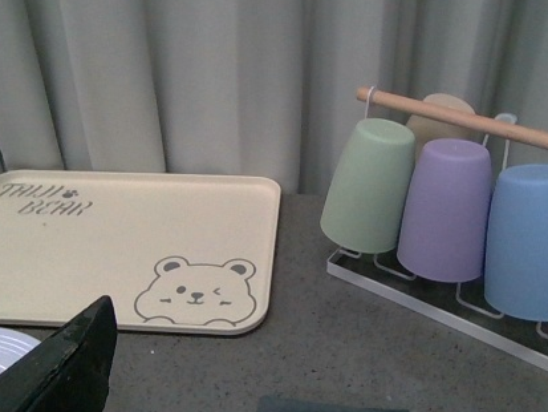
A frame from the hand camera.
Which is closer to the camera if you compare the point at (13,319) and the point at (232,239)?
The point at (13,319)
What is the distance between the point at (457,1) and the point at (232,239), measured point to point in meters?
0.363 m
What's the camera depth reading for the point at (435,117) in meters?
0.483 m
Looking at this photo, what's the depth of the point at (457,1) in meters?
0.576 m
